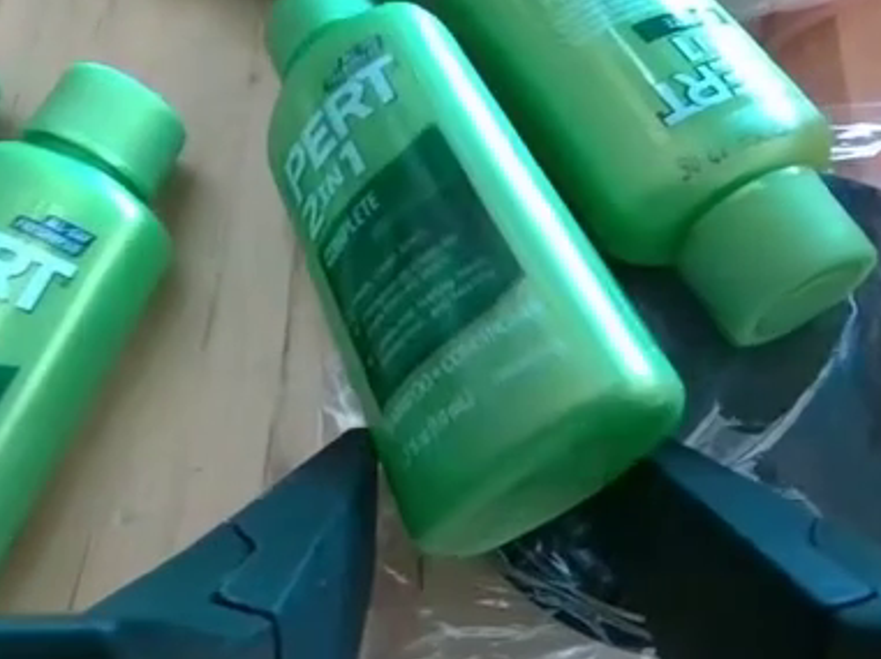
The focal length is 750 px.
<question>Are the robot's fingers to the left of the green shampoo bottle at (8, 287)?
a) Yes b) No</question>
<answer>b</answer>
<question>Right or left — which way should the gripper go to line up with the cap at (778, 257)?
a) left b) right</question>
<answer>b</answer>
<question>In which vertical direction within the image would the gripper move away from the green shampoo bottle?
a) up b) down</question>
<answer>b</answer>
